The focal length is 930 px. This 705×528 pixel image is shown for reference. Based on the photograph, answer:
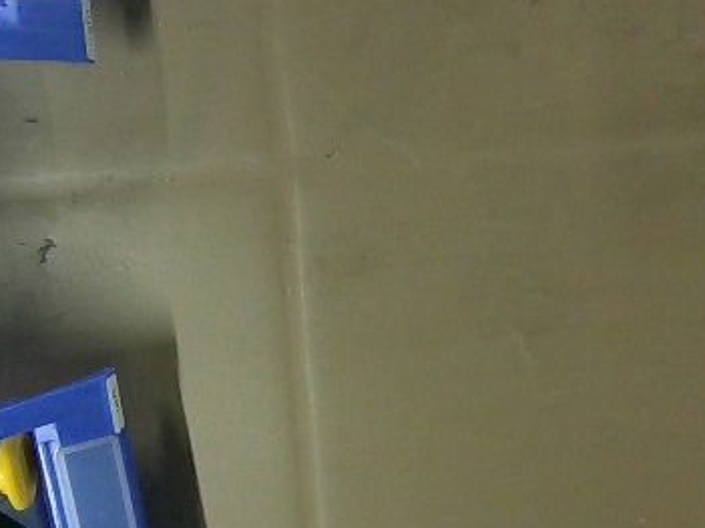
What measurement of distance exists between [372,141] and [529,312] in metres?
0.113

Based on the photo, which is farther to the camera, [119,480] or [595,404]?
[595,404]

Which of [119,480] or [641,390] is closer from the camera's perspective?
[119,480]

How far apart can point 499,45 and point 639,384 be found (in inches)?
7.06

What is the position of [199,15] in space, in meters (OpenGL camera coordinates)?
(-0.070, 0.114, -0.429)

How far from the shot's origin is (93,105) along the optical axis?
0.430 meters

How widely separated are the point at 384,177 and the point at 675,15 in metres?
0.153

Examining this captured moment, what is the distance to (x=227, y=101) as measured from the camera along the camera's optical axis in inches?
17.12

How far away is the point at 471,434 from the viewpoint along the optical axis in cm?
46.4

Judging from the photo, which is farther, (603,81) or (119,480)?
(603,81)

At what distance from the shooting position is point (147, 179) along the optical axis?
0.436 m

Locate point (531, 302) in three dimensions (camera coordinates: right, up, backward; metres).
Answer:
(0.086, -0.019, -0.458)

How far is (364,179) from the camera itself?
0.444m

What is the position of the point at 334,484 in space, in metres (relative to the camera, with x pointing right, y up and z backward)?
(-0.009, -0.111, -0.462)

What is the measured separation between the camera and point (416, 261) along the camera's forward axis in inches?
17.76

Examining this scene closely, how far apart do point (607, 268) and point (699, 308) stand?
51 millimetres

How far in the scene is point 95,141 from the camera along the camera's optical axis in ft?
1.417

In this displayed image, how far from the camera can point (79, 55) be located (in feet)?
1.219

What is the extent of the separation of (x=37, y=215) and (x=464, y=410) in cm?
22.8

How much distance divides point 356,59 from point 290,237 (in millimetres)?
88

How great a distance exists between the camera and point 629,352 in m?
0.465
